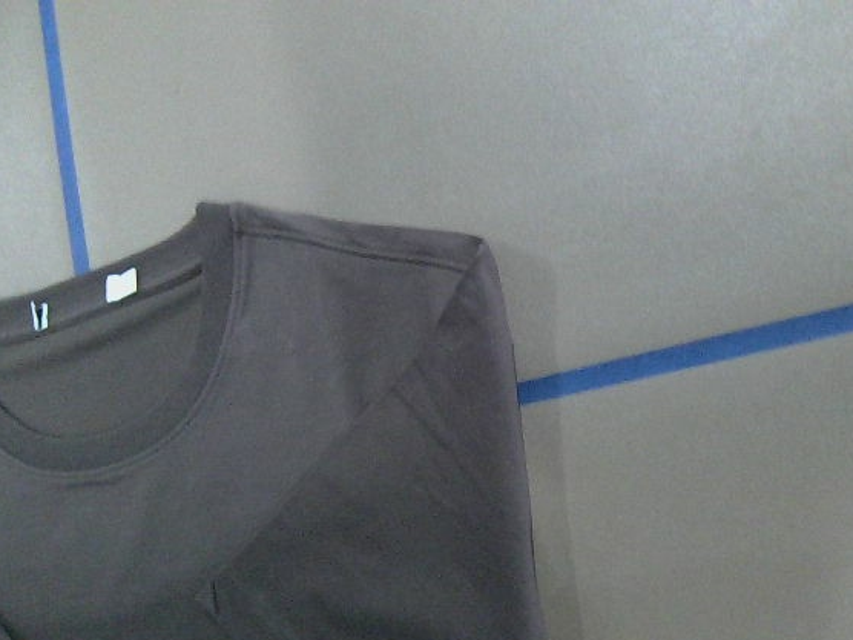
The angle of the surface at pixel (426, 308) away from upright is 85 deg.
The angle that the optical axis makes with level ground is 67 deg.
